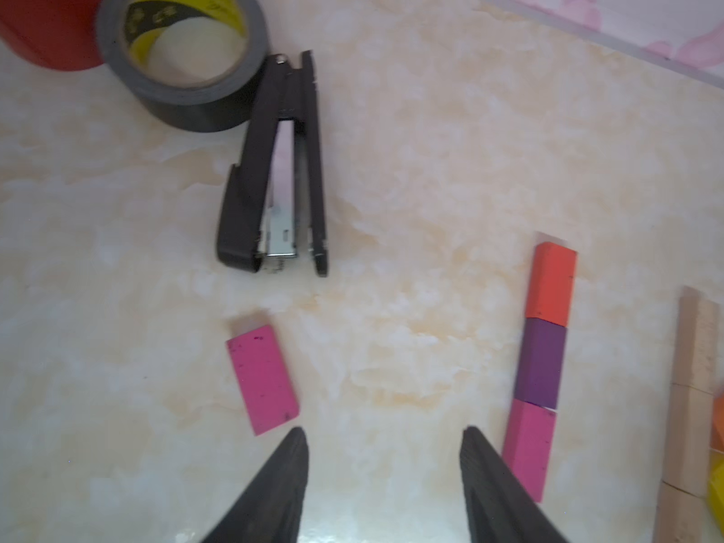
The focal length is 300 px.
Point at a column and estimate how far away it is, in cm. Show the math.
Pixel: (543, 362)
Endpoints: (518, 368), (561, 374)
Size in pixels = √((561 - 518)² + (374 - 368)²) = 43 px
Real size ≈ 3.4 cm
Depth = focal length · real size / size in pixels = 300 · 3.4 / 43 = 23.7 cm
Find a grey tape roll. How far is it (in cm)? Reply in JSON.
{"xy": [185, 62], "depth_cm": 23.4}
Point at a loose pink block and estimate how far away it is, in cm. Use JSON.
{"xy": [262, 378], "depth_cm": 19.8}
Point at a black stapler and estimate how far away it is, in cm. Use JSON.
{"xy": [280, 169], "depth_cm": 21.1}
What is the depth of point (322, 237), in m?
0.207
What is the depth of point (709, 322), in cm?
26.6
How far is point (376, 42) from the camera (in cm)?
26.7
